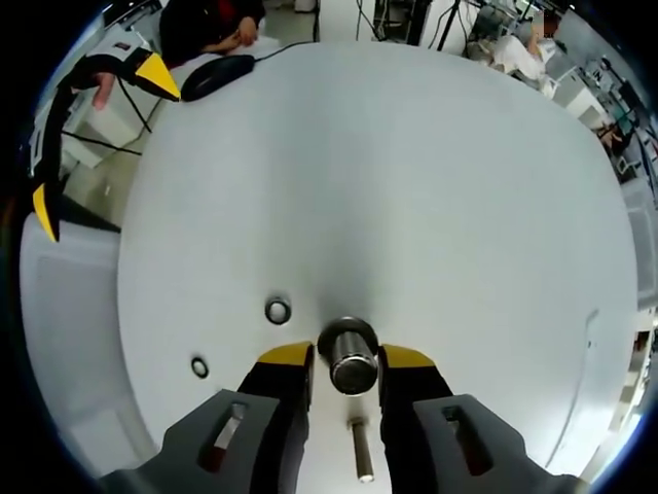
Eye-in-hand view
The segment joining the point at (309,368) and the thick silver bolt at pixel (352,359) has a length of 2.1 cm.
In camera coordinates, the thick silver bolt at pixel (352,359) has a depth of 7.5 cm.
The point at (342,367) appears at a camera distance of 7.4 cm.
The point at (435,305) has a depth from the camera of 14.1 cm.
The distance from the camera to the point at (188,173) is 16.8 cm.
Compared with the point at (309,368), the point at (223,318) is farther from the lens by 5.8 cm.
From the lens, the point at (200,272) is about 14.9 cm away.
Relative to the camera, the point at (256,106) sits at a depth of 18.2 cm.
